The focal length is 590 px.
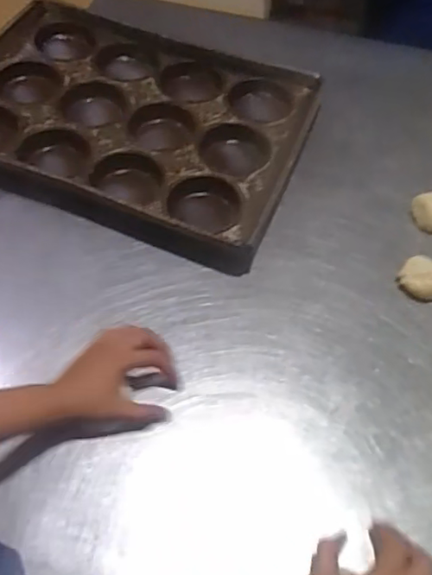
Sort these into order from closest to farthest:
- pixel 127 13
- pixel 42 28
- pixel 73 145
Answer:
pixel 73 145 → pixel 42 28 → pixel 127 13

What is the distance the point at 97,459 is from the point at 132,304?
199 millimetres

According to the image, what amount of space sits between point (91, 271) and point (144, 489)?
0.30m

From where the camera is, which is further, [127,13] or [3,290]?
[127,13]

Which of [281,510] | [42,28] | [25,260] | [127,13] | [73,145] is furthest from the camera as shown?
[127,13]

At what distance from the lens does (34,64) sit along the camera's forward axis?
0.99m

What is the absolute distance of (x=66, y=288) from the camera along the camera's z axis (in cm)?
77.5

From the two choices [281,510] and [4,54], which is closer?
[281,510]

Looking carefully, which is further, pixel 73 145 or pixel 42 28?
pixel 42 28

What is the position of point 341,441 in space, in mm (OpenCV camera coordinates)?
(136, 166, 660)

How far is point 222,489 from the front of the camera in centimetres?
63.1

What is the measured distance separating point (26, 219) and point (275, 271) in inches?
14.34

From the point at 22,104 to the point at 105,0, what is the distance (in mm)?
415

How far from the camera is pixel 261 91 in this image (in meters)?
0.98

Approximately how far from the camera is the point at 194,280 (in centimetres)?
77.9

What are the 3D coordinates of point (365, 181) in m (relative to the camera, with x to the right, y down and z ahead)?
(0.228, -0.164, 0.898)

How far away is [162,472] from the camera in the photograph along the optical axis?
2.082 feet

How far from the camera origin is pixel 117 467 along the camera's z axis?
0.63 meters

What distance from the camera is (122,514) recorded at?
1.992 feet

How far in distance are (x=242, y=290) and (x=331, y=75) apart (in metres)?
0.56

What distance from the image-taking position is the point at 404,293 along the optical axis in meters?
0.77

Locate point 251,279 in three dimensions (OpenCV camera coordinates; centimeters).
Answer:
(4.7, -1.2, 78.2)

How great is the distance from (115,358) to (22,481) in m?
0.15
